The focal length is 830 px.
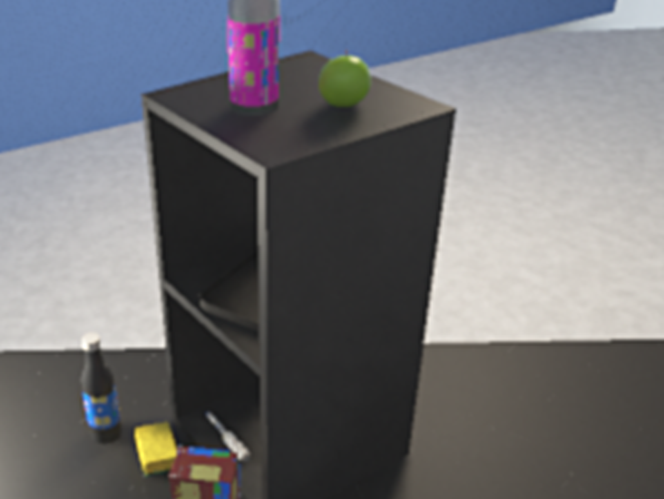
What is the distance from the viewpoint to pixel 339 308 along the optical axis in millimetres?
1230

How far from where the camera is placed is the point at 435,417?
1626 mm

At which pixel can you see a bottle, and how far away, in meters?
(252, 38), 1.122 meters

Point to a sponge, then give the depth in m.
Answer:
[157,448], 1.462 m

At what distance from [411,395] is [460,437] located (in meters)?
0.196

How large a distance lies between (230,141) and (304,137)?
0.096m

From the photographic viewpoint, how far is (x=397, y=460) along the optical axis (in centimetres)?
151.6

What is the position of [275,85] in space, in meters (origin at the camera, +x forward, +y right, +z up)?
(1.173, -0.080, 0.223)

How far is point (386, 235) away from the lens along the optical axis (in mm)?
1225

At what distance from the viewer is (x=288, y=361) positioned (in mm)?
1210

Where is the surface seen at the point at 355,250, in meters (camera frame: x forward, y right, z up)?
(1.197, 0.032, -0.002)

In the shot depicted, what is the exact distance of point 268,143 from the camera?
1096mm

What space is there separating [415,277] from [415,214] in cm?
11.3

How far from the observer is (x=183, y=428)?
1.543 m

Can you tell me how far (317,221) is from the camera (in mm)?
1125
